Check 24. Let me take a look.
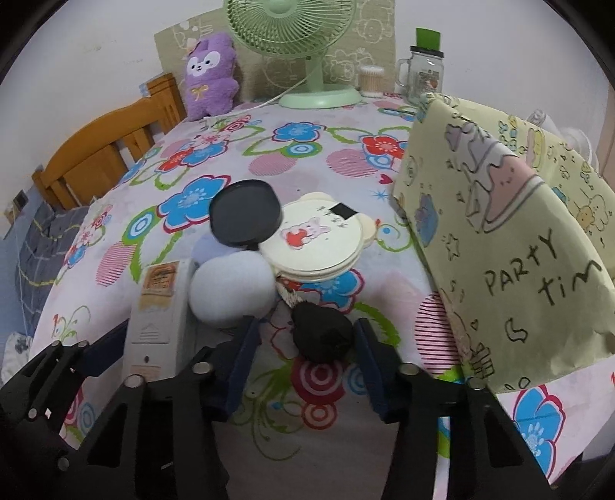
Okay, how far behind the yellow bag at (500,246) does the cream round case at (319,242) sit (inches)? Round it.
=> 3
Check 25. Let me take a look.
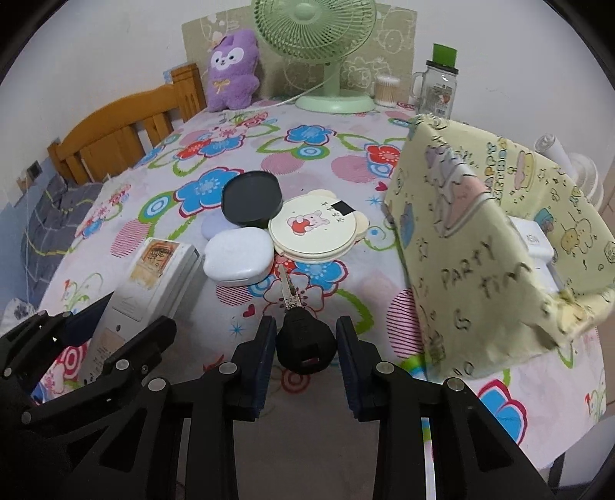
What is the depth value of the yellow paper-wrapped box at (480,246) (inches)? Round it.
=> 3
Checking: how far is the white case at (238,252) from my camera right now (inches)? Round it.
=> 6
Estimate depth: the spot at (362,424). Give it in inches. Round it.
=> 4
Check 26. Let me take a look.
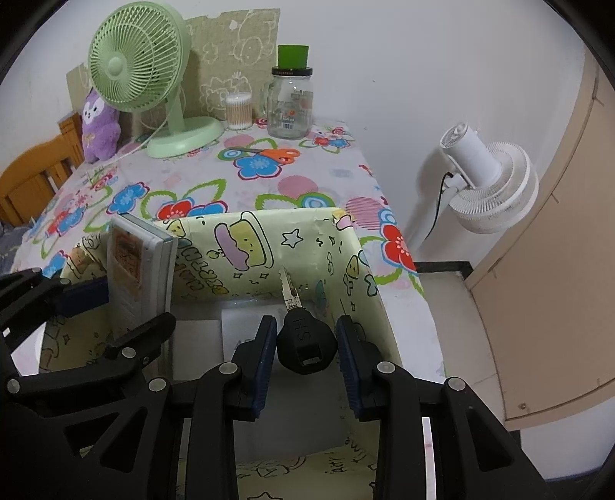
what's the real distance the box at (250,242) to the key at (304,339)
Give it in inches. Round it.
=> 3
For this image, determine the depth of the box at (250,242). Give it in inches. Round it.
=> 6
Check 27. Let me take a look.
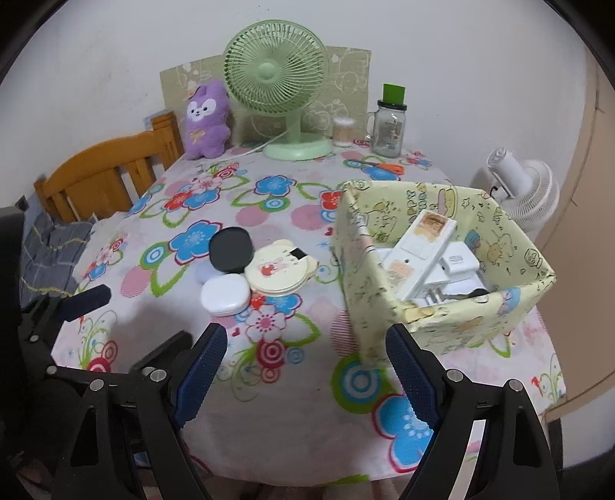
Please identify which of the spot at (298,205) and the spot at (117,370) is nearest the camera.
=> spot at (117,370)
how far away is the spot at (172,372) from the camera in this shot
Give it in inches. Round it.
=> 3
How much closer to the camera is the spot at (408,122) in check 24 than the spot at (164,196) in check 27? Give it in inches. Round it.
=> 4
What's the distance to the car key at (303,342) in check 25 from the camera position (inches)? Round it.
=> 4
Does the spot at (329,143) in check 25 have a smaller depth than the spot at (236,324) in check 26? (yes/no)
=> No.
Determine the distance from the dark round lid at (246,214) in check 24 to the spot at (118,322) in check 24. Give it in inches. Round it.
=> 5
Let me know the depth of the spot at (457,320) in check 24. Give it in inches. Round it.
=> 4
